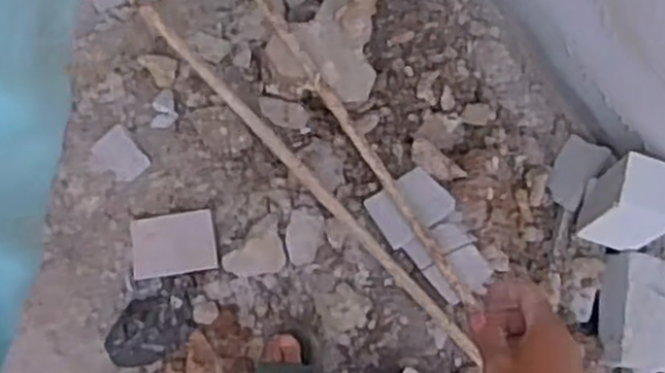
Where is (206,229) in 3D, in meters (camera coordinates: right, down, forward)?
(-0.212, 0.071, 1.409)

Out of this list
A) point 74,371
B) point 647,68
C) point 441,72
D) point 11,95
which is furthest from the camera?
point 441,72

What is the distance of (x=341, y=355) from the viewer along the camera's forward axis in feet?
4.752

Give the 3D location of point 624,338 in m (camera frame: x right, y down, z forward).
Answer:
(0.530, 0.275, 1.471)

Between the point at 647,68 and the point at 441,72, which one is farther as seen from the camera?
the point at 441,72

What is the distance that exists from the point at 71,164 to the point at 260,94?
0.363m

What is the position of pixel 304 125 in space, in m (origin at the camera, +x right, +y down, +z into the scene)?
(-0.050, -0.114, 1.502)

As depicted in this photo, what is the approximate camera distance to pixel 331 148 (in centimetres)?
150.0

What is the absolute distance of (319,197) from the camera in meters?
1.425

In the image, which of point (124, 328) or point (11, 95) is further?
point (124, 328)

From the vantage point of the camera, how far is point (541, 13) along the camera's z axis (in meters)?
1.409

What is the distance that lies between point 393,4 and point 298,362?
2.300 ft

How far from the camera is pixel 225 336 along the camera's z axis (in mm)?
1438

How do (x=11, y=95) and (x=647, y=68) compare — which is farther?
(x=647, y=68)

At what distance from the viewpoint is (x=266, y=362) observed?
1.372m

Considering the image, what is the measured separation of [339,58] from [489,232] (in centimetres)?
41.2

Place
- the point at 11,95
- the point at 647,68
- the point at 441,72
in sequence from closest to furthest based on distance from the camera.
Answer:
the point at 11,95
the point at 647,68
the point at 441,72

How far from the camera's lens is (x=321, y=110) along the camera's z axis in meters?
1.498

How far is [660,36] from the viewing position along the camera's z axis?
1150 mm

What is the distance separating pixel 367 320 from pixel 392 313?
46 millimetres

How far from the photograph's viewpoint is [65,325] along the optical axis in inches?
56.13

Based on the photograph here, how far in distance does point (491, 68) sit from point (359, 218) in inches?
16.40

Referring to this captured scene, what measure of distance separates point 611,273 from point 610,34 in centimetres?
47.2
